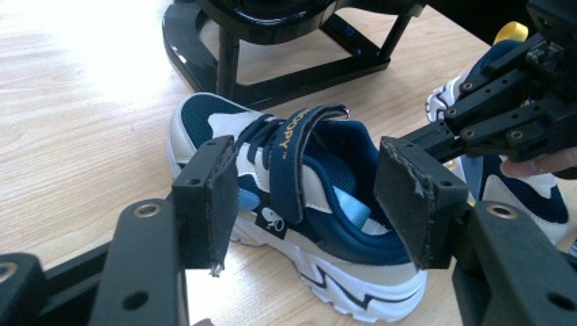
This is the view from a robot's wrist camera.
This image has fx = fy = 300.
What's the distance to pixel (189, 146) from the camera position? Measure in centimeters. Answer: 20.2 centimeters
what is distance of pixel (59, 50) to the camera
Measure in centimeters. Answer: 29.2 centimeters
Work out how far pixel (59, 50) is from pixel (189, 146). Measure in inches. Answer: 8.3 inches
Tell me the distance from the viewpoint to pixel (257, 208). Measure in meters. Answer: 0.190 meters
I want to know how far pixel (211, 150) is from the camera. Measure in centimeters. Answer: 9.8 centimeters
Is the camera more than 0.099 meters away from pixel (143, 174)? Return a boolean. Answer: true
